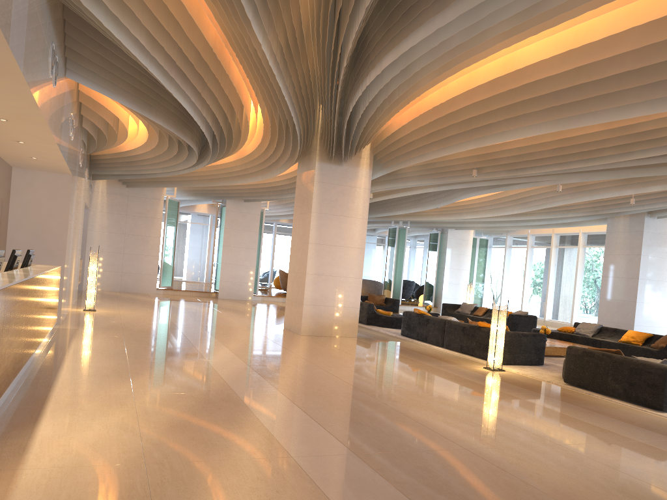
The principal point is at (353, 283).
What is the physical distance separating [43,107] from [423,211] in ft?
53.5

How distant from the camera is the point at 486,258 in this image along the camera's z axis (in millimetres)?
25418

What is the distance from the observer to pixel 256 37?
596 centimetres

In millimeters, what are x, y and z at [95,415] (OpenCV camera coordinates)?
(-2140, 1093, 4790)

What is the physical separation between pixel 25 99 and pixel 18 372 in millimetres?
2437

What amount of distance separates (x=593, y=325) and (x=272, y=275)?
700 inches

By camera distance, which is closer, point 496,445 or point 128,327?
point 496,445

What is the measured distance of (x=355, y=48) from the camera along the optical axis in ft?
22.7

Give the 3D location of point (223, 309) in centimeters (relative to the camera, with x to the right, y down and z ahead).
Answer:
(-363, 73, 1614)

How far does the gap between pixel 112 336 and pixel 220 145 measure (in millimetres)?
5662

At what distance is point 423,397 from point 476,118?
4329 millimetres

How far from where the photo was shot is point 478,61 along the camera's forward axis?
6652mm

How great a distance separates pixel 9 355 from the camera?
4.68m

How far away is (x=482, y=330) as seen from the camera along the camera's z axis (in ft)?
34.1

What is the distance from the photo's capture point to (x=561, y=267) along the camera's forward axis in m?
21.6

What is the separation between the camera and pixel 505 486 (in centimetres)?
397

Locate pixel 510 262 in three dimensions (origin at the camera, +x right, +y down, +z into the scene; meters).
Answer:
(6.63, -0.90, 24.32)

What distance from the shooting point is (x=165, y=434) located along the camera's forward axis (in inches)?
175

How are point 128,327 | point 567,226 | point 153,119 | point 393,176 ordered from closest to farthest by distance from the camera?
point 153,119, point 128,327, point 393,176, point 567,226

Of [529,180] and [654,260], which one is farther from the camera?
[654,260]

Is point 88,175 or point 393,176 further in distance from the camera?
point 88,175

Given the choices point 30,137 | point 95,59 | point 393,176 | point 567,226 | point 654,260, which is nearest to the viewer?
point 30,137

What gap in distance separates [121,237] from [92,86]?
12476 mm
